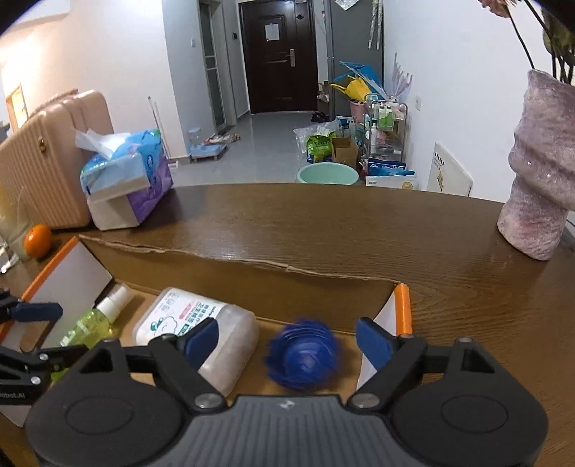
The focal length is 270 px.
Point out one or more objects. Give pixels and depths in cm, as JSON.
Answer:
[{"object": "blurred blue cap", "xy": [304, 357], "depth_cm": 17.7}]

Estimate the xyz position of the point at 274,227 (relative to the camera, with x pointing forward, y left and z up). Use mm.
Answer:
(327, 18, 39)

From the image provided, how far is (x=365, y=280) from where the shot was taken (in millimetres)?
165

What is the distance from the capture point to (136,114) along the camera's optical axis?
2104 mm

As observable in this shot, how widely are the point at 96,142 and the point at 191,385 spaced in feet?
1.176

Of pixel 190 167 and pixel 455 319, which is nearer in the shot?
pixel 455 319

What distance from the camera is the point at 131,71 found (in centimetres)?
177.6

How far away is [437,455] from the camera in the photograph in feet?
0.113

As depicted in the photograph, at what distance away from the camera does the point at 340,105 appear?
2338 mm

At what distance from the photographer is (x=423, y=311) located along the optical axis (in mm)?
218

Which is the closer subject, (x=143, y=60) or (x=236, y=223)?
(x=236, y=223)

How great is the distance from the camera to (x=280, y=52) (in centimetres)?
325.4

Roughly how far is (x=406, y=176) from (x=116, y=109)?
2.795 metres

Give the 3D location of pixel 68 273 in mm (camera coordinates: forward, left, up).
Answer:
(217, 239, -16)

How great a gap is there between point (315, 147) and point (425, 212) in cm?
200.0

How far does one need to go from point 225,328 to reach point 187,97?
287.8 centimetres

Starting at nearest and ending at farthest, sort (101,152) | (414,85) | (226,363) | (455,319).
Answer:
(226,363), (455,319), (101,152), (414,85)

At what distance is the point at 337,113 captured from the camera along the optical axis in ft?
8.029
